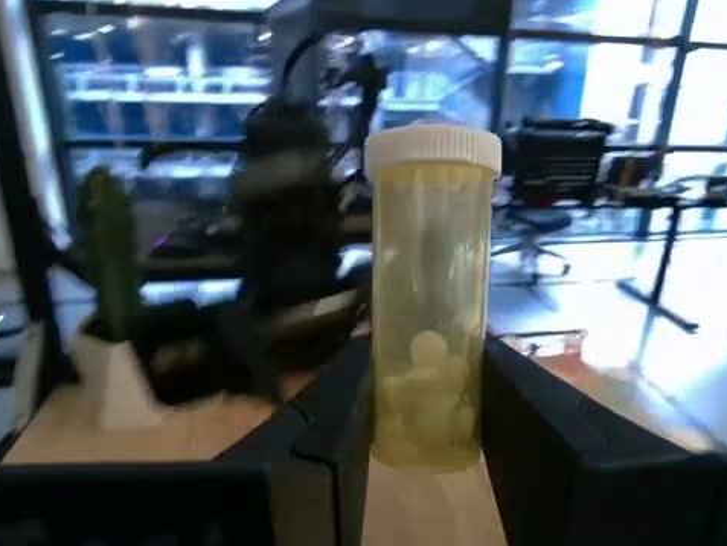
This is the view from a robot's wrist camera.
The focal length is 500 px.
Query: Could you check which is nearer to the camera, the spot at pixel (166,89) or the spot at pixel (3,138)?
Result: Comparing how far the spot at pixel (166,89) and the spot at pixel (3,138) are from the camera, the nearer is the spot at pixel (3,138).
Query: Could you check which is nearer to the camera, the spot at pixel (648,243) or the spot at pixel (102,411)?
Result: Comparing how far the spot at pixel (648,243) and the spot at pixel (102,411) are from the camera, the nearer is the spot at pixel (102,411).
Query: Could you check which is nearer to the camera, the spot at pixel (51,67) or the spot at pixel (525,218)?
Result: Comparing how far the spot at pixel (51,67) and the spot at pixel (525,218) are from the camera, the nearer is the spot at pixel (51,67).
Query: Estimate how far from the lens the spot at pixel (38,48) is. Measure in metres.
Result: The spot at pixel (38,48) lies at roughly 3.06 m from the camera.
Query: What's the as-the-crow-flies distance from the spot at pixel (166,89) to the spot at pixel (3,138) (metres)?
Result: The 3D distance between the spot at pixel (166,89) and the spot at pixel (3,138) comes to 2.93 m.
